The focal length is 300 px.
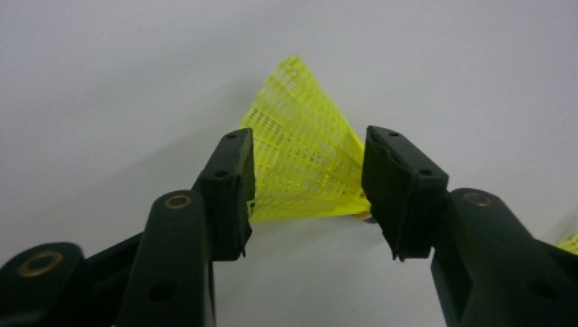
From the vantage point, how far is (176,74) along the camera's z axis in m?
0.138

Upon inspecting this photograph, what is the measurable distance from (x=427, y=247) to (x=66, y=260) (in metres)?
0.086

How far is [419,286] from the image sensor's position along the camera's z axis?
0.464 feet

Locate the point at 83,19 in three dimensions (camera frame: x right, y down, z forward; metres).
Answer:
(-0.094, -0.066, 0.135)

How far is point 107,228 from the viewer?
0.122 m

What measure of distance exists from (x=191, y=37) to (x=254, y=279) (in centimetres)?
11.8

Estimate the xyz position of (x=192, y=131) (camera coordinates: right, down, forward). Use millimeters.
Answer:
(-43, -14, 135)

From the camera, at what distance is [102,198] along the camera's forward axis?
123 mm

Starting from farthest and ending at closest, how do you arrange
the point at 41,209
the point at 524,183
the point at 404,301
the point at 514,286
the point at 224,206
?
the point at 524,183
the point at 404,301
the point at 41,209
the point at 224,206
the point at 514,286

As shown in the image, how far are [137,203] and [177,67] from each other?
6.5 centimetres

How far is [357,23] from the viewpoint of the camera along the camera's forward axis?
162 mm

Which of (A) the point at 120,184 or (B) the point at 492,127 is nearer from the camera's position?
(A) the point at 120,184

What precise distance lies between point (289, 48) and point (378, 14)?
0.058m

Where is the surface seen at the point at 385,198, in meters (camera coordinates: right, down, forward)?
(0.030, 0.011, 0.090)

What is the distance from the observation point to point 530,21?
18.6 centimetres

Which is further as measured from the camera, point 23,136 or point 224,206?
point 23,136

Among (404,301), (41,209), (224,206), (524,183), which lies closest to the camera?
(224,206)

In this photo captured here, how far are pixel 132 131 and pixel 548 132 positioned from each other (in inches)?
8.90

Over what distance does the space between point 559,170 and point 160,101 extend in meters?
0.220

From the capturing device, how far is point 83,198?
0.122 m

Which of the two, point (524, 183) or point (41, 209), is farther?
point (524, 183)

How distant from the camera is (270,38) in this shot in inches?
5.93

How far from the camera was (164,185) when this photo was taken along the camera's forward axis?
0.129 metres
